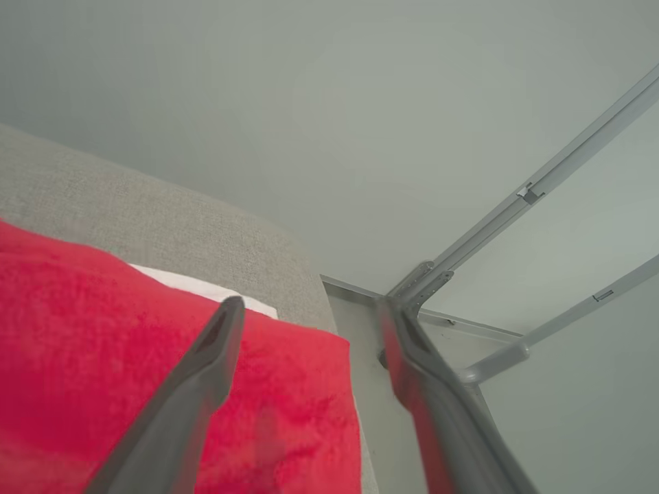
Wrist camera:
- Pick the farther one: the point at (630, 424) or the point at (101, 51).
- the point at (630, 424)
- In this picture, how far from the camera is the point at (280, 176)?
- 64 cm
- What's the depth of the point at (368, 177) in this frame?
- 68 cm
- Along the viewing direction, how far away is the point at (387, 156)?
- 66 cm
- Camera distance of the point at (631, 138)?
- 70 cm
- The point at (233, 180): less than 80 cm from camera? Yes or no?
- yes
